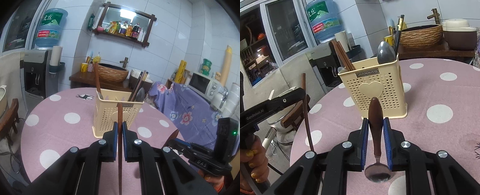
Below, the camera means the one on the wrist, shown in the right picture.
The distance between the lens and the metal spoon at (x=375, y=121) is 119 millimetres.
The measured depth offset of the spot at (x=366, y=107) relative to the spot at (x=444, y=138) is 129 millimetres.
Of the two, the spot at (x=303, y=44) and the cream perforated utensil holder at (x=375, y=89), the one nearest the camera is the cream perforated utensil holder at (x=375, y=89).
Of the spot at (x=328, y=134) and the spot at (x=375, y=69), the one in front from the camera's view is the spot at (x=375, y=69).
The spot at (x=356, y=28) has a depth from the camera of 930 millimetres.
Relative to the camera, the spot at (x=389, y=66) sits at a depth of 230 millimetres.
